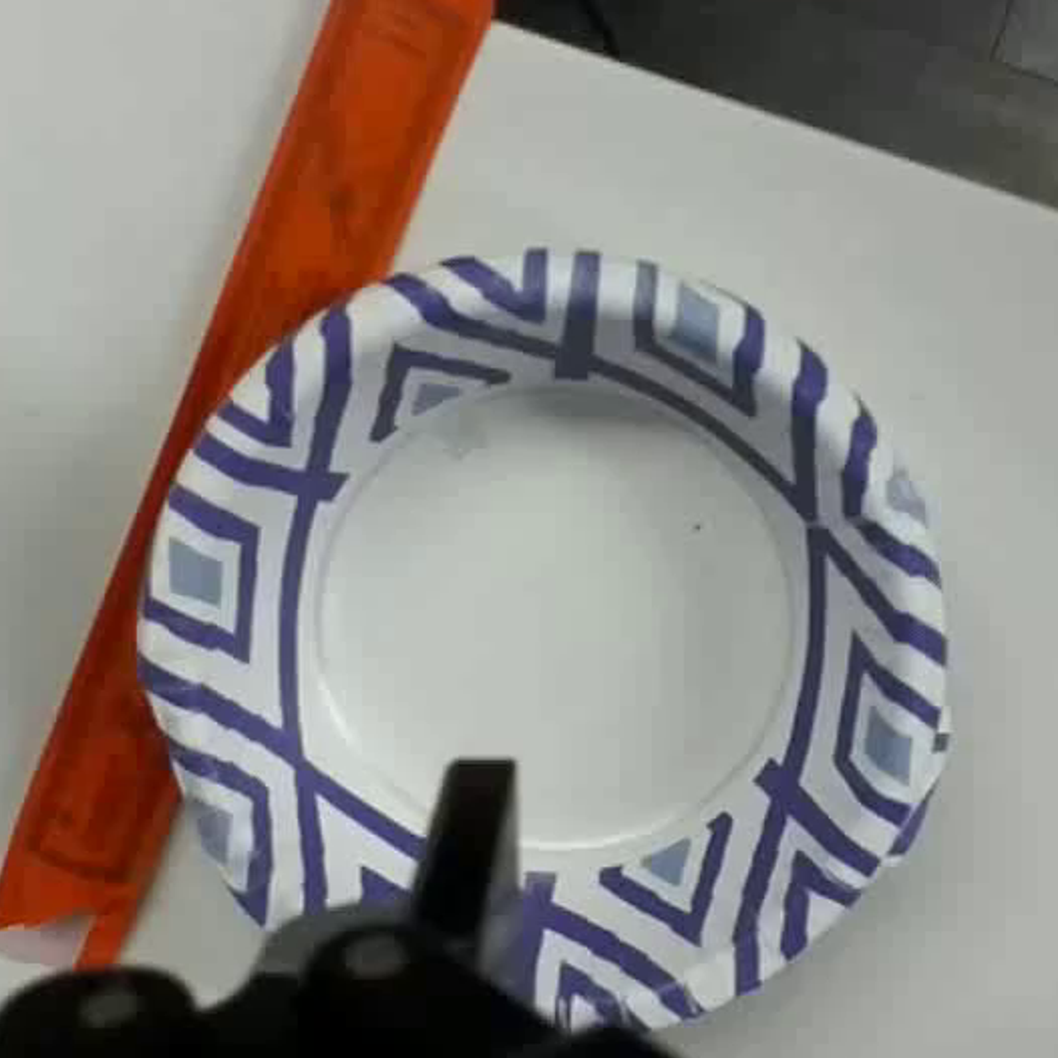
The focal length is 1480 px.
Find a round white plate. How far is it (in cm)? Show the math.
Location: (544, 540)
Edge pixels: (169, 499), (944, 755)
Span in pixels = √((944 − 169)² + (755 − 499)²) = 816 px
Actual span ≈ 15.8 cm
Distance from the camera = focal length × actual span / span in pixels = 1480 × 15.8 / 816 = 28.7 cm
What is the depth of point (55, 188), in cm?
28.9
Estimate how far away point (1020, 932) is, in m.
0.33
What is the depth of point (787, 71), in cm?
104.7
